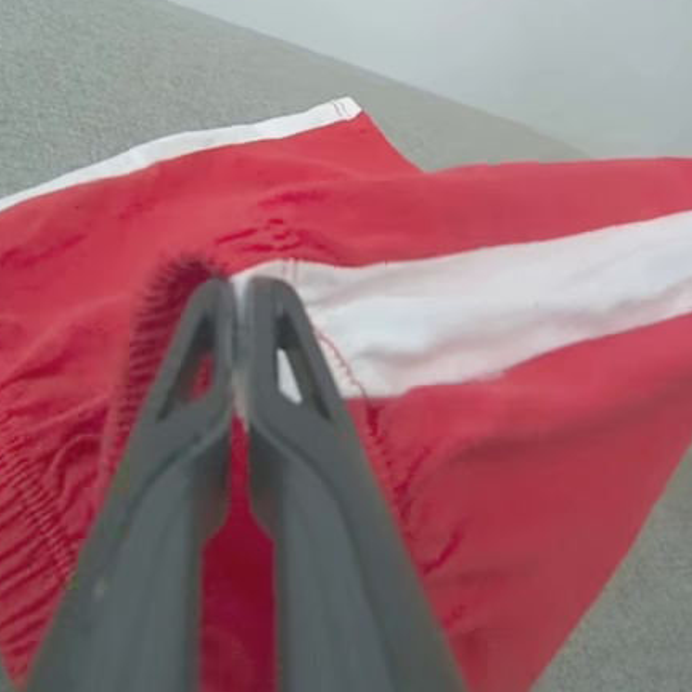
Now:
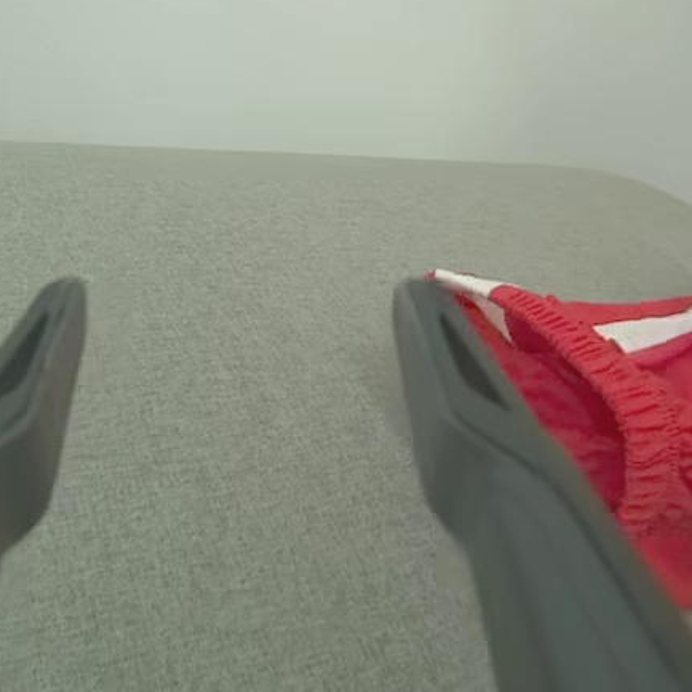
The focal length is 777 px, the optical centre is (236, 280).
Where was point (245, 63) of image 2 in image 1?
out of view
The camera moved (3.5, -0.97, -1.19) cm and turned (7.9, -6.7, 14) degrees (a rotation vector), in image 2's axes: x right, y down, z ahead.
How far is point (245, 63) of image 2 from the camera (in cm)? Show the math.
Match in image 1: out of view, so can't triangulate
Depth by eye ~ 62.4 cm
